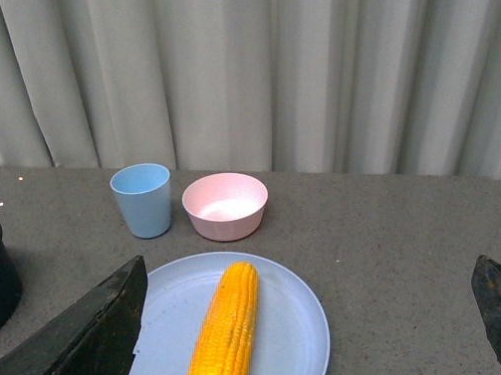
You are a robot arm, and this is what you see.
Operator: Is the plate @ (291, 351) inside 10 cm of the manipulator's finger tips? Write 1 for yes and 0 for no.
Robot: 0
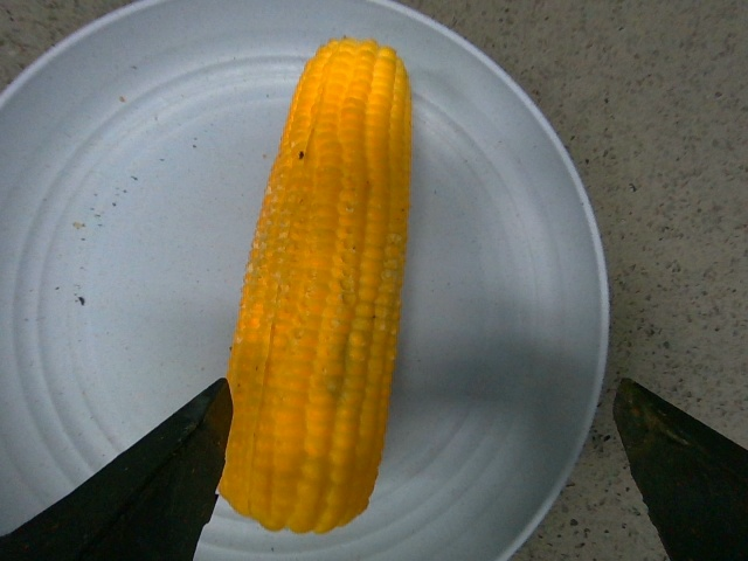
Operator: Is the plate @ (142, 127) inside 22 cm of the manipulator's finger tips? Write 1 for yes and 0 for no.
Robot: 1
